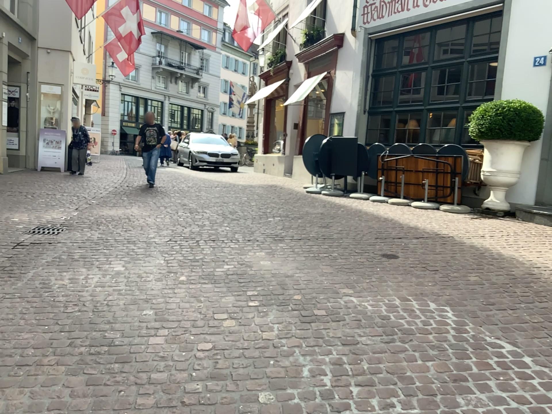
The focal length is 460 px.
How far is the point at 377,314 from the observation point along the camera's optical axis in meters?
3.15

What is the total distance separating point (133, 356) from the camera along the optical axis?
8.48 ft

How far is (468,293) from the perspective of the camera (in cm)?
358

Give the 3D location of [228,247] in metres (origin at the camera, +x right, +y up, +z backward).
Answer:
(-0.45, -0.42, -4.80)

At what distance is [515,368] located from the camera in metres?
2.48

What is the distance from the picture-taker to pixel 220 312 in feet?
10.4

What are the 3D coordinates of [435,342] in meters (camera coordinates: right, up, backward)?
(0.98, -0.81, -2.76)

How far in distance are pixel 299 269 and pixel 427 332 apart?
145cm

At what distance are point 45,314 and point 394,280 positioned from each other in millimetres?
2665

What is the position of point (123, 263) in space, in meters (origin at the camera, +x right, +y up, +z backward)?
(-1.36, -0.51, -4.23)

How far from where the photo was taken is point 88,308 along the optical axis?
320cm

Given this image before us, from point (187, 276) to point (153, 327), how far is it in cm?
99

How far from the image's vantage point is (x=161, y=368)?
2457 mm

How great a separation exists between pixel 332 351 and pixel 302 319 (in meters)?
0.46

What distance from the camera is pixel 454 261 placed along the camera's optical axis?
4473mm

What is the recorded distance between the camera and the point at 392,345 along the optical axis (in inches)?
107

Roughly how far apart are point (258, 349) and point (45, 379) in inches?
44.1
